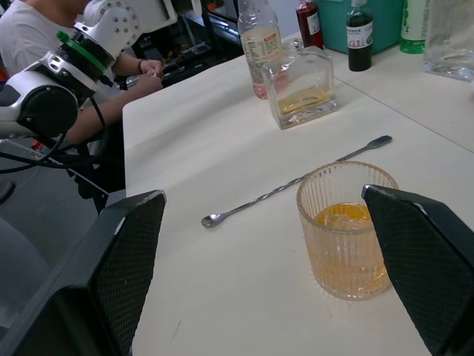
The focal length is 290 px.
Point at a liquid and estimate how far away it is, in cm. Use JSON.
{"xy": [348, 266], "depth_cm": 20.0}
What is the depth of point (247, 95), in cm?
53.4
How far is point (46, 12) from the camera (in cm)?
82.4
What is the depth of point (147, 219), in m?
0.084
